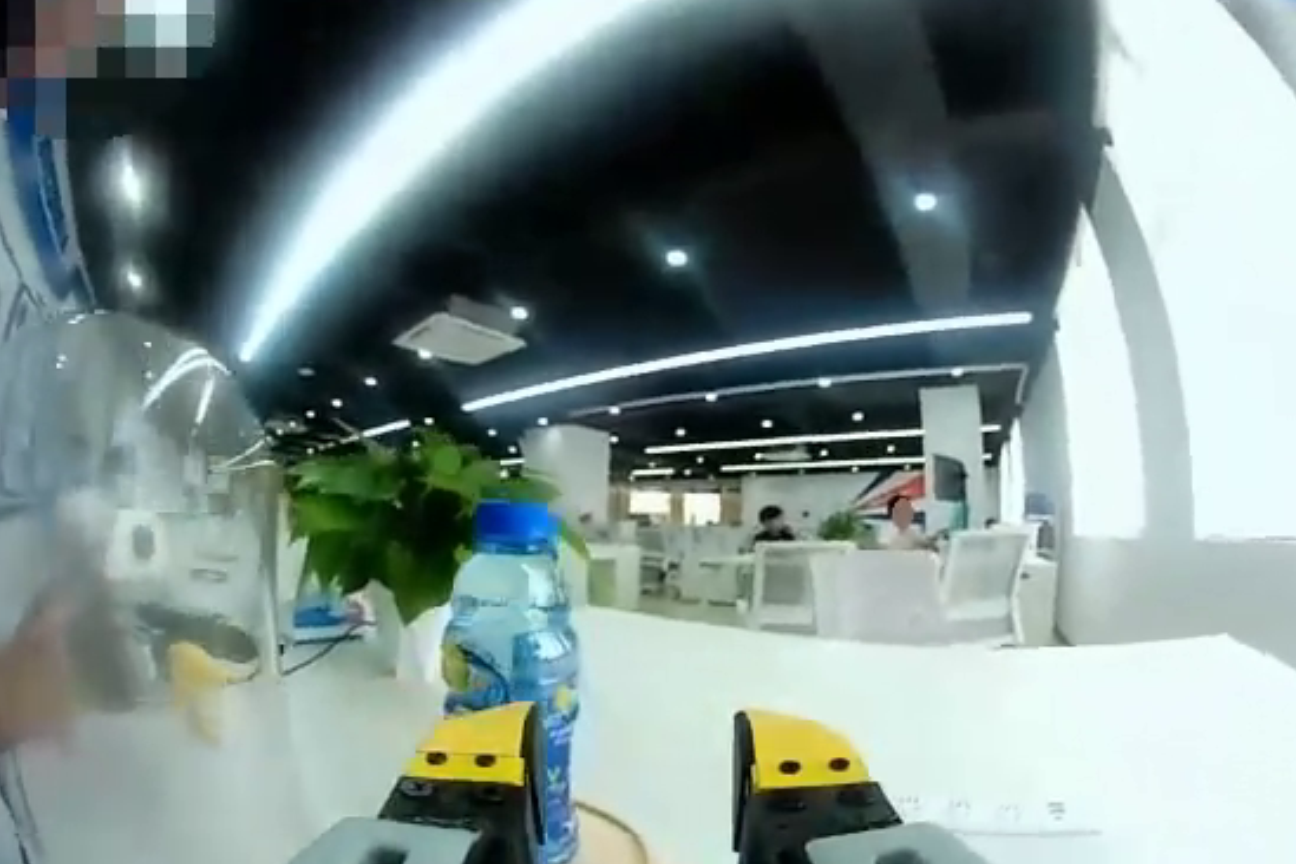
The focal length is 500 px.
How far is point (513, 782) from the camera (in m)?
0.071
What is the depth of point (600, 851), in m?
0.233
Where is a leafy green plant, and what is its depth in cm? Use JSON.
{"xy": [383, 513], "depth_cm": 48.0}
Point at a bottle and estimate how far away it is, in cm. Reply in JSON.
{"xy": [511, 638], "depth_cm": 21.0}
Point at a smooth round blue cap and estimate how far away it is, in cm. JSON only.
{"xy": [506, 520], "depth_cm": 22.7}
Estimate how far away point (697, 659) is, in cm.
77.2
